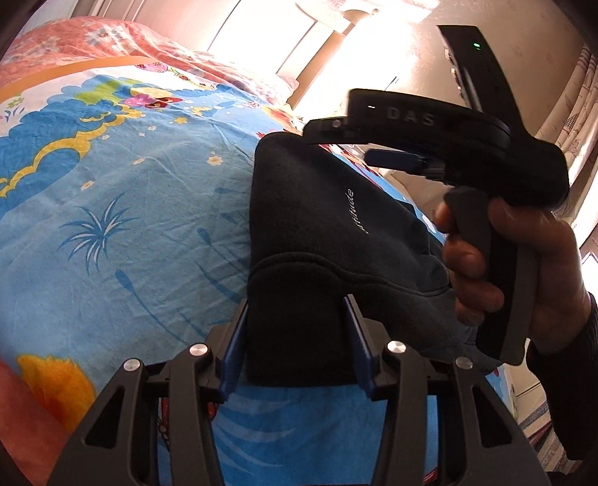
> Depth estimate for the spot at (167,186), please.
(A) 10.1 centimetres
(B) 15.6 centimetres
(B) 15.6 centimetres
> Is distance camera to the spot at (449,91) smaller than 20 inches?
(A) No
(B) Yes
(A) No
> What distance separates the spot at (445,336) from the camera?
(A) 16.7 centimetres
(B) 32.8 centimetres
(A) 16.7 centimetres
